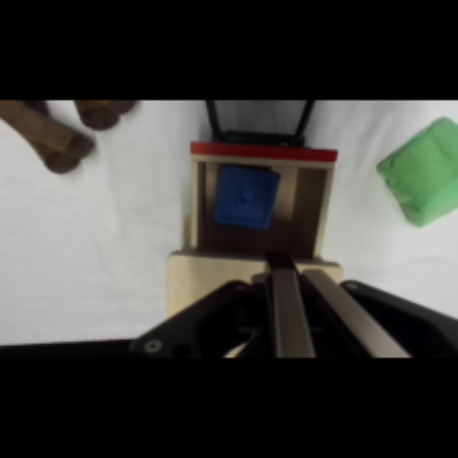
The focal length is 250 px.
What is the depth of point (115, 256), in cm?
33.2
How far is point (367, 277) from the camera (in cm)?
34.8
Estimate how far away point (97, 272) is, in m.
0.342
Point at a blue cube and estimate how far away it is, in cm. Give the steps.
Position in the image: (246, 197)
Edges: (219, 193), (275, 202)
Size in the image = √((275 - 219)² + (202 - 193)²) = 57 px
Physical size ≈ 5.5 cm
Depth = focal length × physical size / size in the image = 250 × 5.5 / 57 = 24.1 cm
